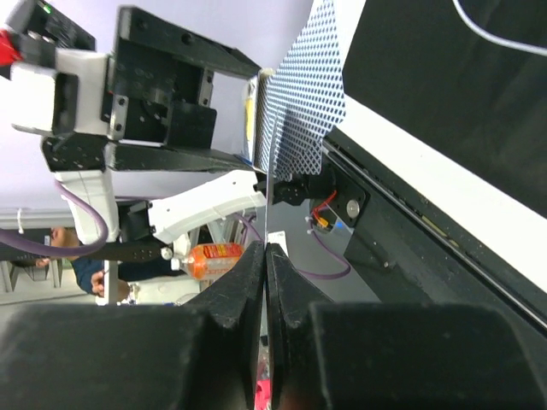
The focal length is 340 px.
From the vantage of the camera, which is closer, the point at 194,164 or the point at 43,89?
the point at 43,89

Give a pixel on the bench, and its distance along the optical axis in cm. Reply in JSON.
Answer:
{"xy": [444, 196], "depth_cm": 40.9}

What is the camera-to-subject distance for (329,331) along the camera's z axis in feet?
0.126

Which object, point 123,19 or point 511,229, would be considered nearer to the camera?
point 123,19

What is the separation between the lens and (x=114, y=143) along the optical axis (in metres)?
0.252

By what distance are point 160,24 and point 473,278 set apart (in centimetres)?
40.0

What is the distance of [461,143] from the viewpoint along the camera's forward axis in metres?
0.387

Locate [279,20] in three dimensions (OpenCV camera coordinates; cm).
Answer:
(1.7, -38.5, 70.2)

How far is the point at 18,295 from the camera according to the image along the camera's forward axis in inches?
99.06

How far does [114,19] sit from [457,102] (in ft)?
1.878

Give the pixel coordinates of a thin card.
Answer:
(268, 206)

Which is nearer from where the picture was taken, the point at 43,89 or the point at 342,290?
the point at 43,89

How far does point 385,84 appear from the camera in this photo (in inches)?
19.46

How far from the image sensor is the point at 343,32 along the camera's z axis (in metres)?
0.578

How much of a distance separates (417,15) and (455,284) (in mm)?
348

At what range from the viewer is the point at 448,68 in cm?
40.1

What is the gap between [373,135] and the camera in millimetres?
517

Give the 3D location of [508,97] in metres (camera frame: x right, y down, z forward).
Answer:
(0.243, -0.109, 0.341)

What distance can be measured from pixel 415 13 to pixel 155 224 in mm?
490
